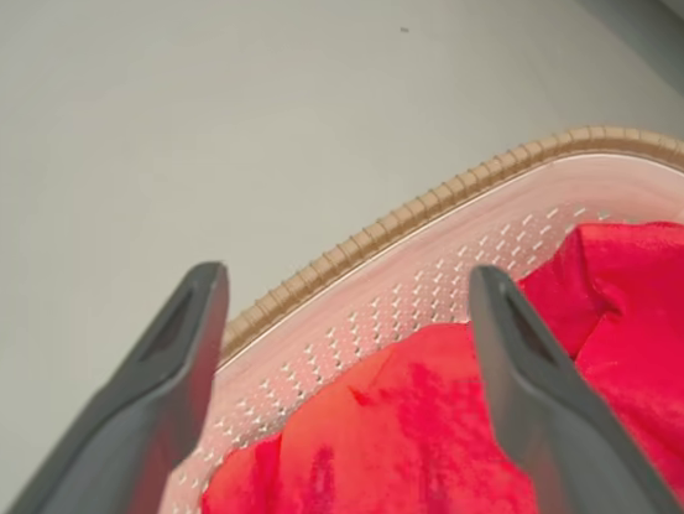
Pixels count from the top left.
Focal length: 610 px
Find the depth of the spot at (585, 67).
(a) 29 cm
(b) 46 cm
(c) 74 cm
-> b
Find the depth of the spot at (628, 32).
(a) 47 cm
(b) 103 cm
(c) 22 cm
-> a
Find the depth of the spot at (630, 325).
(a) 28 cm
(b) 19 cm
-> a
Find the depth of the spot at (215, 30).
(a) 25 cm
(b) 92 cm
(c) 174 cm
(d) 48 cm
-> d
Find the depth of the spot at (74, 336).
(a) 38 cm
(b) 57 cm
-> a
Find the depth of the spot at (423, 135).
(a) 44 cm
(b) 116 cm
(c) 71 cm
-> a
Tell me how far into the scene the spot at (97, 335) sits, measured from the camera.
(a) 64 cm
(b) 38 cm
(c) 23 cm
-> b
